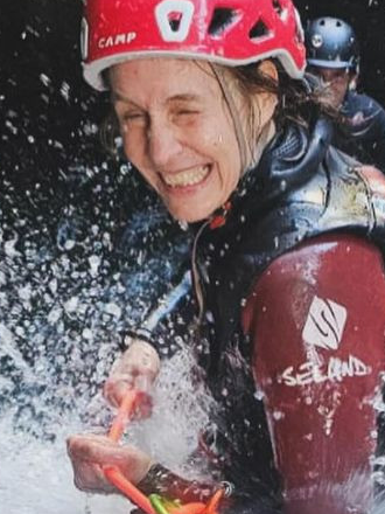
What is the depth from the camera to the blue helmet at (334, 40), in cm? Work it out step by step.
Edge pixels: (331, 17), (331, 69)
Actual size parallel to the image plane: about 27.3 cm
Apparent size = 69 - 17 = 52 px
Focal length: about 970 px
Depth = focal length * actual size / apparent size = 970 * 27.3 / 52 = 509.2 cm
